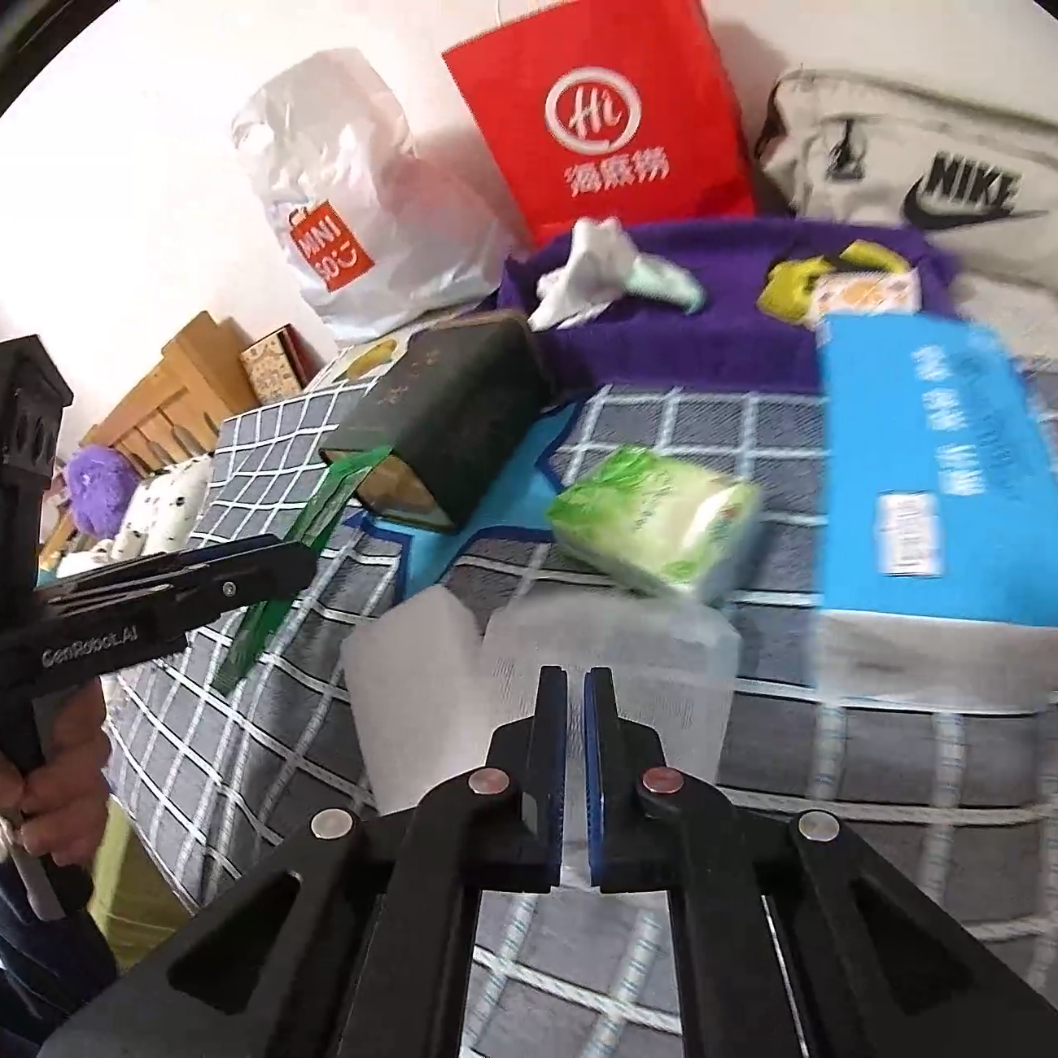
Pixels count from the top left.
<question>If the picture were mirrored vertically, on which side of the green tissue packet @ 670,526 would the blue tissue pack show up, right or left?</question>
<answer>right</answer>
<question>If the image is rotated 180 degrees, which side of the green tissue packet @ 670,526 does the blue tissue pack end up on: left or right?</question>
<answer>left</answer>
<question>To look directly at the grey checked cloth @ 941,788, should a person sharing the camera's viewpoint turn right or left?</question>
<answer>right</answer>
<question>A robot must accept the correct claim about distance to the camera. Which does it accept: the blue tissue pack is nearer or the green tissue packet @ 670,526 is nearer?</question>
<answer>the blue tissue pack is nearer</answer>
